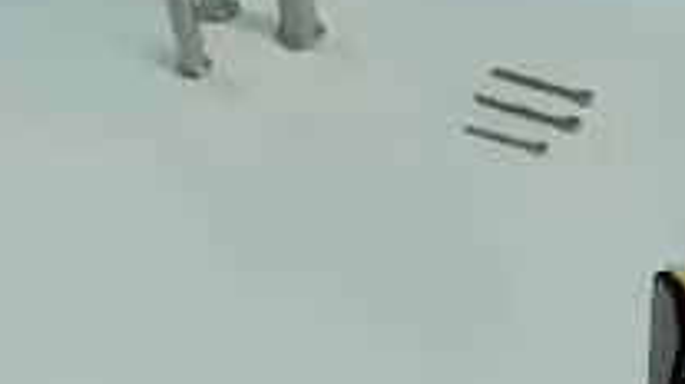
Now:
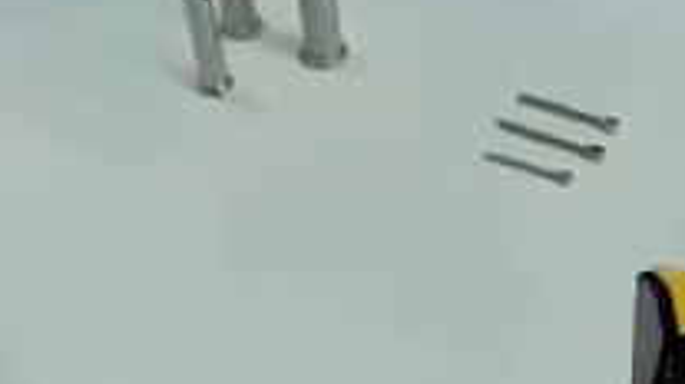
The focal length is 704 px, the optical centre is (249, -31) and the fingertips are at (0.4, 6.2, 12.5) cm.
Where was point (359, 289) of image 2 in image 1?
[342, 265]
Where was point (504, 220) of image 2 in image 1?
[484, 198]
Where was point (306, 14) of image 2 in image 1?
out of view
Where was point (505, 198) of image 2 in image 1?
[484, 174]
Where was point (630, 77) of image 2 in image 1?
[605, 53]
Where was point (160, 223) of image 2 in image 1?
[141, 205]
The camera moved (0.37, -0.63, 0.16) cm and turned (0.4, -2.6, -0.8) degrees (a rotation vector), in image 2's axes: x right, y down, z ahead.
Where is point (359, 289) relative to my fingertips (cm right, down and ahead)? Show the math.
Match in image 1: (342, 265)
Lens distortion: too large to triangulate
Estimated depth ≈ 23.6 cm
Right of the camera ≈ 4.0 cm
Down from the camera ≈ 11.7 cm
From the fingertips = (right, down, depth) − fingertips = (4.0, 11.7, 23.6) − (0.4, 6.2, 12.5) = (3.6, 5.5, 11.1) cm
Is that point where the fingertips would close? no
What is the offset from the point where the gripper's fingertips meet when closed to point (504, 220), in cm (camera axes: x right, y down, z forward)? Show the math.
Match in image 1: (484, 198)
Lens distortion: too large to triangulate
Estimated depth ≈ 25.4 cm
Right of the camera ≈ 10.1 cm
Down from the camera ≈ 9.9 cm
From the fingertips = (right, down, depth) − fingertips = (10.1, 9.9, 25.4) − (0.4, 6.2, 12.5) = (9.7, 3.7, 12.9) cm
Is that point where the fingertips would close? no
